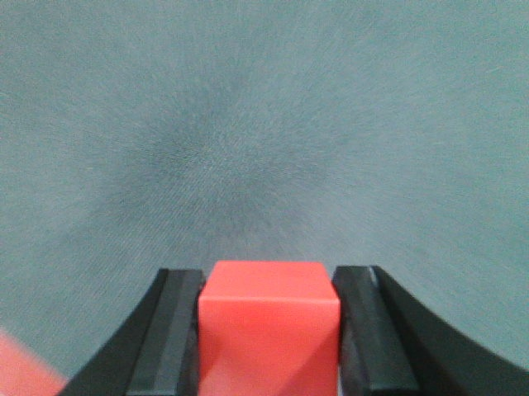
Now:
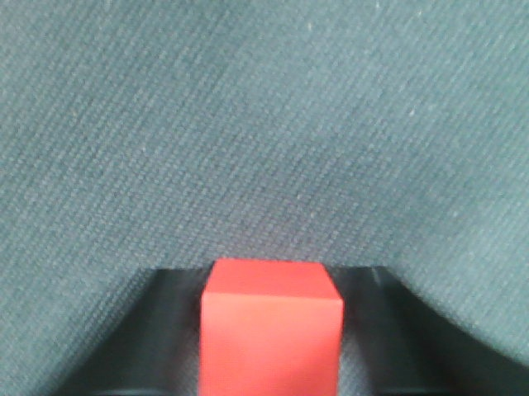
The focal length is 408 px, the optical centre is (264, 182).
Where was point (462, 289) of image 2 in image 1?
[335, 224]
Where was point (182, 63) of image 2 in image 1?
[214, 136]
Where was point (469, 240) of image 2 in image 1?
[335, 203]
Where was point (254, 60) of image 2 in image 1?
[242, 135]
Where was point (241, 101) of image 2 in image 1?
[237, 149]
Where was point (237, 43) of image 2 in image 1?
[236, 129]
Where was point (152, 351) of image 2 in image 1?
on the gripper
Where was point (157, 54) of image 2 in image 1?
[205, 133]
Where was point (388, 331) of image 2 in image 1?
on the gripper
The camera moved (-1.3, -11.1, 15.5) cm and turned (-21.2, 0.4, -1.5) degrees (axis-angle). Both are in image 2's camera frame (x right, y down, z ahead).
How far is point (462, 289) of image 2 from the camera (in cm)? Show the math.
Match in image 1: (335, 224)
Lens distortion: small
With the camera's turn undone = (335, 224) rotated by (21.2, -0.4, 1.5) degrees = (335, 72)
Parallax in y = 72 - 289 = -217 px
Pixels from centre = 72 - 182 = -110 px
Depth = (focal length · move down - pixels from centre · move ahead) / parallax = (408 · (-11.1) - (-110) · 15.5) / (-217) = (-4528.8 - (-1705)) / (-217) = -2823.8 / (-217) = 13.0 cm
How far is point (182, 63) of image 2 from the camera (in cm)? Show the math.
Match in image 1: (214, 136)
Lens distortion: small
With the camera's turn undone = (214, 136) rotated by (21.2, -0.4, 1.5) degrees = (208, -33)
Parallax in y = -33 - 63 = -96 px
Pixels from centre = -33 - 182 = -215 px
Depth = (focal length · move down - pixels from centre · move ahead) / parallax = (408 · (-11.1) - (-215) · 15.5) / (-96) = (-4528.8 - (-3332.5)) / (-96) = -1196.3 / (-96) = 12.5 cm
